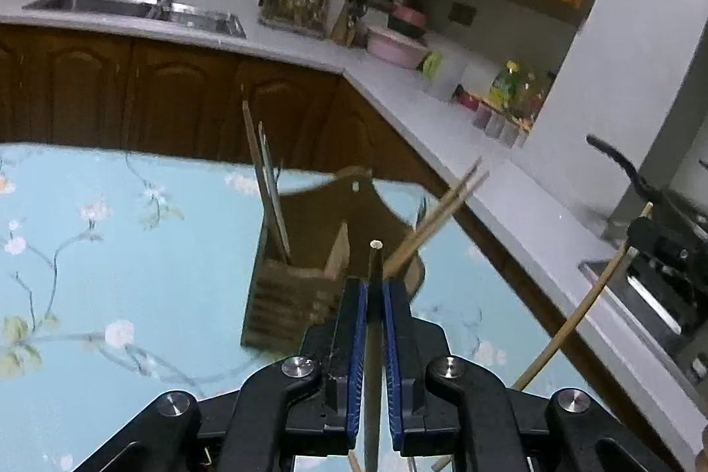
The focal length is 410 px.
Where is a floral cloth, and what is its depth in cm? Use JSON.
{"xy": [95, 279], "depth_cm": 34.8}
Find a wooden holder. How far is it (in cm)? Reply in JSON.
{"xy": [296, 297], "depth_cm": 34.0}
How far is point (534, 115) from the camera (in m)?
1.204
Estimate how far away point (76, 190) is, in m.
0.437
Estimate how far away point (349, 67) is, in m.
1.363
